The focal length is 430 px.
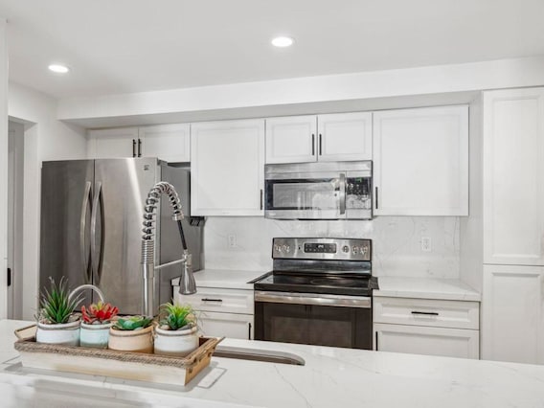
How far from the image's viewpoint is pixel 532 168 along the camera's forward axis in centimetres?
260

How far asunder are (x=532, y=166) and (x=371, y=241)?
1182 millimetres

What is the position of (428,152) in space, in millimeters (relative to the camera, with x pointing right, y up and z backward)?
(1078, 353, -2976)

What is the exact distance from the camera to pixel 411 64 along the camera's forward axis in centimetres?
267

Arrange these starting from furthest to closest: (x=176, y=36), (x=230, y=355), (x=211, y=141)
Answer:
1. (x=211, y=141)
2. (x=176, y=36)
3. (x=230, y=355)

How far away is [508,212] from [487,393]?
176 centimetres

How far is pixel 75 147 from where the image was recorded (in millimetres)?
3567

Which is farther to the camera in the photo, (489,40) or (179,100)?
(179,100)

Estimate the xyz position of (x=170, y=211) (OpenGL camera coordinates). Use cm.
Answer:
(-76, -5, -319)

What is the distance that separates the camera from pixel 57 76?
9.26 ft

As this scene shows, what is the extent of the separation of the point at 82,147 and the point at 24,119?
26.1 inches

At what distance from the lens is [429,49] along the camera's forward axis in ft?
7.96

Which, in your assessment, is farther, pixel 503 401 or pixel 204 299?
pixel 204 299

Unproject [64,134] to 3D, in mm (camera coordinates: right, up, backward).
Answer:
(-1693, 567, -3444)

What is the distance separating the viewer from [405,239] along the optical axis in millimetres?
3336

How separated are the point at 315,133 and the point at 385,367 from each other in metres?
2.07

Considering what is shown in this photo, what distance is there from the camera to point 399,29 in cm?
216

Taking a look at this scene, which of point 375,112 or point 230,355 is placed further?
point 375,112

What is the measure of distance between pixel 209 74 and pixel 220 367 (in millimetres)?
2051

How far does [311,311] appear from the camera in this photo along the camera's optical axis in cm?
283

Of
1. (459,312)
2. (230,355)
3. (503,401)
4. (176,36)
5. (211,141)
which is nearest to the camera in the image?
(503,401)

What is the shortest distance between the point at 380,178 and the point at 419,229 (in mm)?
572

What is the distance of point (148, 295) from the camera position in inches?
53.1
